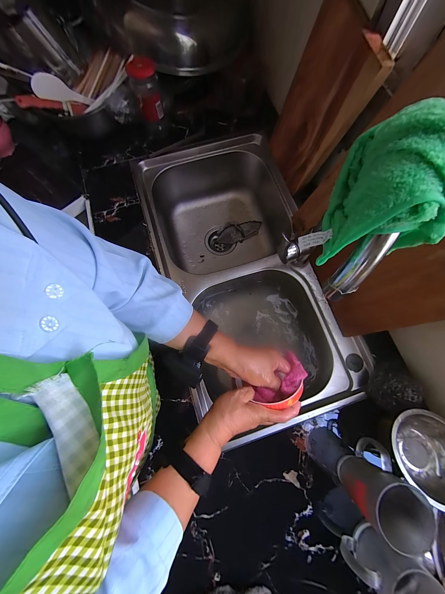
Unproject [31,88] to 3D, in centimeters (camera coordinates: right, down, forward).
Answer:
(-48.0, -52.4, 52.6)

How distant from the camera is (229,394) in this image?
318 millimetres

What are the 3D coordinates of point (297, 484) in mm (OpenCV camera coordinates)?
(141, 351, 392)

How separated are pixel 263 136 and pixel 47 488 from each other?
2.593ft

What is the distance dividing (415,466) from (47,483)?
0.526m

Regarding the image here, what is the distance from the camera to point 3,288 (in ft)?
0.472

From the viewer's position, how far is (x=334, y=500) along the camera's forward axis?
17.43 inches

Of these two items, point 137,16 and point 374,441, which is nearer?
point 374,441

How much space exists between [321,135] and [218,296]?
0.425m

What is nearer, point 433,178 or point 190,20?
point 433,178

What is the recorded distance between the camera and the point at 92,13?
1.591 ft

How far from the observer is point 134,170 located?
57.4 cm

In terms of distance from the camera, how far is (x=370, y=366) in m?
0.455

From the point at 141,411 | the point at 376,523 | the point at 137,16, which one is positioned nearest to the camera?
the point at 141,411

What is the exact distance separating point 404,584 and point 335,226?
0.579 meters

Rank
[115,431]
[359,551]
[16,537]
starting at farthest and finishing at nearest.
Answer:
[359,551] → [115,431] → [16,537]

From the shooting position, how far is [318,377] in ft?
1.681

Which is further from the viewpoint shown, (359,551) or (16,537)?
(359,551)

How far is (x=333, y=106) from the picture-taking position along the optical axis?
1.259ft

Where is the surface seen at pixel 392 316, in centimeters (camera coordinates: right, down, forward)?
(29.9, 3.5, 36.8)

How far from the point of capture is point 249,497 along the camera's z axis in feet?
1.259

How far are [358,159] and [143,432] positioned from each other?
1.193 ft

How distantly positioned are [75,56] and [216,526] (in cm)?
109.2
